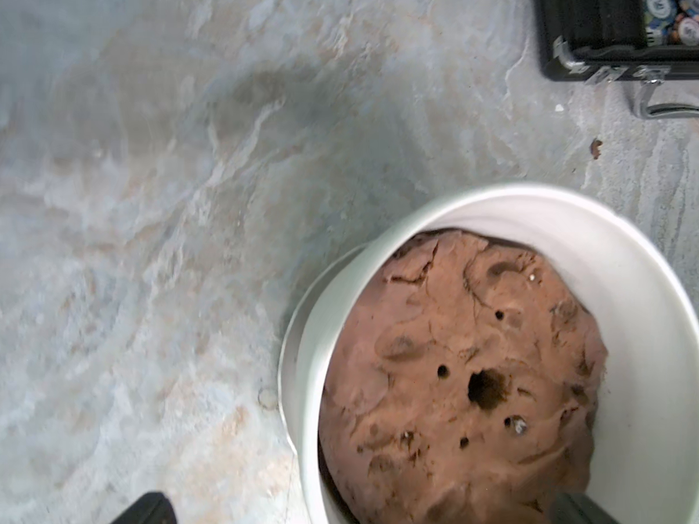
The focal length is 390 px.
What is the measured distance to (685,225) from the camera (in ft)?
1.256

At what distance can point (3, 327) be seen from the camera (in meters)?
0.288

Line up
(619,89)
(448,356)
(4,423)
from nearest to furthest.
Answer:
(448,356), (4,423), (619,89)

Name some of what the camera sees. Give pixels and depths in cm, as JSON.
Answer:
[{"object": "white ceramic pot", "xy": [681, 357], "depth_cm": 18.9}]

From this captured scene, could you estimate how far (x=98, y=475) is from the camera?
0.938 feet

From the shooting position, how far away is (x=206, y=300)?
310mm

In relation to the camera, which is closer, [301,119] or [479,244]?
[479,244]

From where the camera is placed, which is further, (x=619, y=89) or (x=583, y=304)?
(x=619, y=89)

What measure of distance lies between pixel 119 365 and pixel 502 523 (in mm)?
280

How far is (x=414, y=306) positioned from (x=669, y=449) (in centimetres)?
14.8

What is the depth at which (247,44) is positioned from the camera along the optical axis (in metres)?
0.336

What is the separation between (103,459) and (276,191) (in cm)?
22.9

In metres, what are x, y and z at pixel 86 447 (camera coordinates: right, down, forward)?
(-0.193, 0.128, 0.287)

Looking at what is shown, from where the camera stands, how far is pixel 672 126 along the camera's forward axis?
0.392 m

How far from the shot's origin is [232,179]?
32.2cm

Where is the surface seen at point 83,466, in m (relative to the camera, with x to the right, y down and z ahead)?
(-0.194, 0.141, 0.285)

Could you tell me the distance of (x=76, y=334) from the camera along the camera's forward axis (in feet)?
0.965

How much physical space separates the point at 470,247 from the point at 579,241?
2.26 inches
